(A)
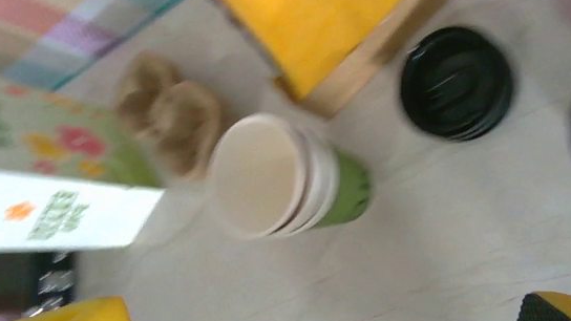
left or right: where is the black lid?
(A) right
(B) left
(A) right
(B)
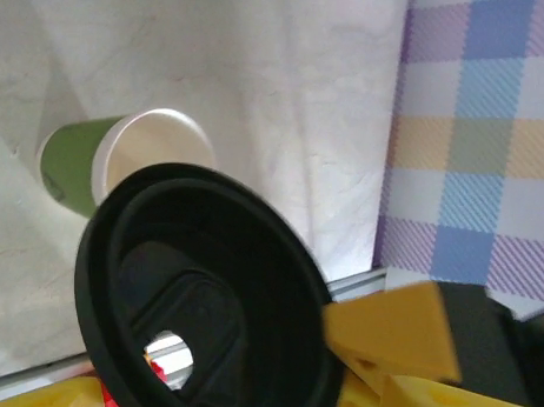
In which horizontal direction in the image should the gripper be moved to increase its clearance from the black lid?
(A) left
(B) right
(B) right
